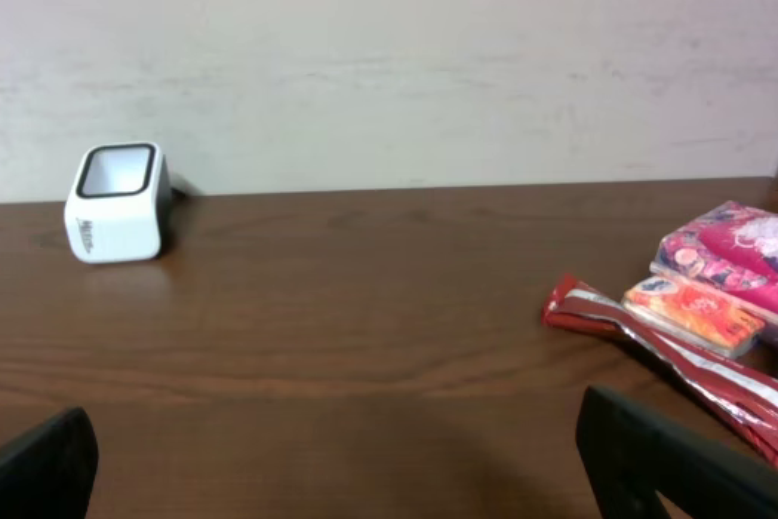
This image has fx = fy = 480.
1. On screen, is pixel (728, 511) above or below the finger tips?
Pixel (728, 511) appears below the finger tips in the image.
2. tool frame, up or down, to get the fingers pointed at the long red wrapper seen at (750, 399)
Go down.
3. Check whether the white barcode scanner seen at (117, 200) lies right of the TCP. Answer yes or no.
No
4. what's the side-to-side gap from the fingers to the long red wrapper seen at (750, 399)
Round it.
Approximately 25 centimeters right.
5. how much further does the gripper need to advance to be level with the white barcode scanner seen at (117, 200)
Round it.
Still 37 centimeters.
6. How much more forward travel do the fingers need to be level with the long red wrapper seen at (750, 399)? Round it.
The long red wrapper seen at (750, 399): 15 centimeters.
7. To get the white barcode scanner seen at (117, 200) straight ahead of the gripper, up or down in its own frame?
The gripper should go down.
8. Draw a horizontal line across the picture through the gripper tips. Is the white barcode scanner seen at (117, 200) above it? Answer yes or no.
Yes.
